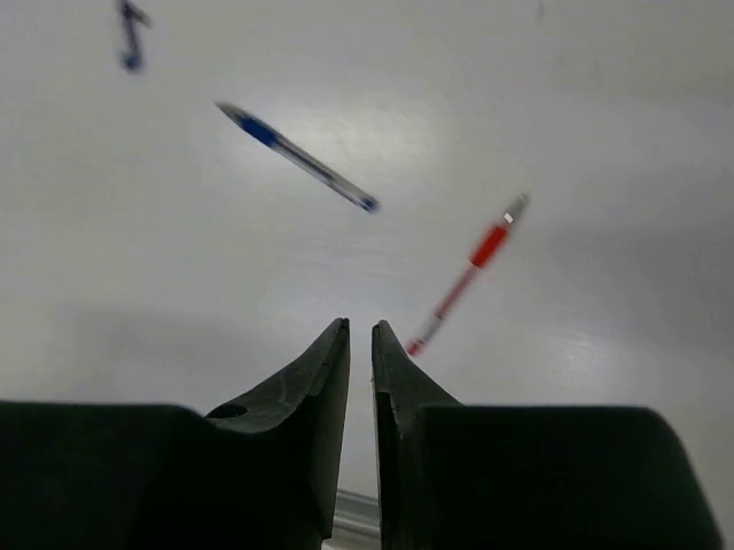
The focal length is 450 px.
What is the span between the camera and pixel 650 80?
0.801ft

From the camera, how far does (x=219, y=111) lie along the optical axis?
1.072 feet

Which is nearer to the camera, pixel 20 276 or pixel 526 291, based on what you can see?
pixel 526 291

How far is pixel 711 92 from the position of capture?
238mm

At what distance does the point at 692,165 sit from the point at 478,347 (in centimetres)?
16.9

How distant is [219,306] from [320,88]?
194mm

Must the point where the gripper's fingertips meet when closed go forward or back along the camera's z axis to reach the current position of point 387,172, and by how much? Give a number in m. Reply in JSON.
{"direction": "forward", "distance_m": 0.153}

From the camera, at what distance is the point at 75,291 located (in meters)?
0.425

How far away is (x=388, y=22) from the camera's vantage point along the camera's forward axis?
0.276 metres

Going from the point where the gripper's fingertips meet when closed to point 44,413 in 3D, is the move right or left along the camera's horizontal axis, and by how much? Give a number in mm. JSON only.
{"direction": "left", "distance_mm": 20}

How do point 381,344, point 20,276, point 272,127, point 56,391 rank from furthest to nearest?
point 56,391 → point 20,276 → point 272,127 → point 381,344

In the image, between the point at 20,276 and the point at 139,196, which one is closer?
the point at 139,196

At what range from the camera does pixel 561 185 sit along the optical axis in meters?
0.272

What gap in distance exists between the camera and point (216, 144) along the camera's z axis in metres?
0.335

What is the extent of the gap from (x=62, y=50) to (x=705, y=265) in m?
0.483

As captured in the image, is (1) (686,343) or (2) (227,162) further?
(2) (227,162)

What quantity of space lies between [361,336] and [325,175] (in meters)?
0.122

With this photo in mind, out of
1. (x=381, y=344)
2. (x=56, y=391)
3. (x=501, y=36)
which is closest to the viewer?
(x=381, y=344)

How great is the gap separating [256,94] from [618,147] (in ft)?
0.779

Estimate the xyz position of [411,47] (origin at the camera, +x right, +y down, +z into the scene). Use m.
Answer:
(0.021, -0.138, 0.276)

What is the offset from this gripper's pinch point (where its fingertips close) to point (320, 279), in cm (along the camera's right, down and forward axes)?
(-3.7, -1.4, 19.2)

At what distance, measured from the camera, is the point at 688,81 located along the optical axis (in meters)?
0.239

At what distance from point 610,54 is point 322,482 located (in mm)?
264

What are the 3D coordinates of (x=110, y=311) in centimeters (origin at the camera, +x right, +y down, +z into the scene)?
(-25.0, 3.7, 41.8)

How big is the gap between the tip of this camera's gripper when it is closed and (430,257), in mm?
169

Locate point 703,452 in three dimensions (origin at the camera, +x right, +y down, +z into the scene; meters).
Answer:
(0.213, 0.118, 0.291)

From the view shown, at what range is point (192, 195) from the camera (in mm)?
354
